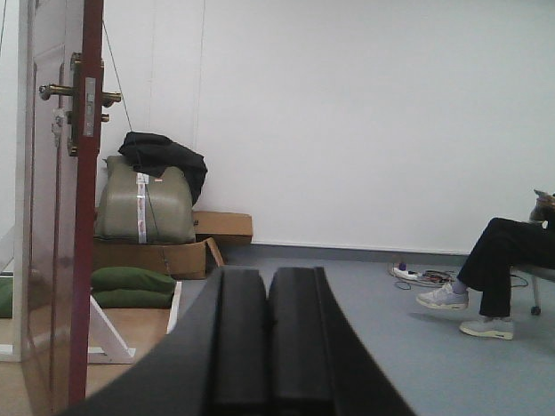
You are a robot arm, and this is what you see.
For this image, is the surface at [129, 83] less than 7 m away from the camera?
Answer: Yes.
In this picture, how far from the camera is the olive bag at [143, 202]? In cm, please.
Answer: About 276.8 cm from the camera.
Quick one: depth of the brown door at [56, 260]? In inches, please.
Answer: Close to 44.7 in.
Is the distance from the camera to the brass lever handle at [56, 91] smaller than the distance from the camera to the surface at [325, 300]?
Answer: No.
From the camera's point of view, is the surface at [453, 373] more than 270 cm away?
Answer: No.
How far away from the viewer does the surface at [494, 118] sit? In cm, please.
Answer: Maybe 361.2 cm.
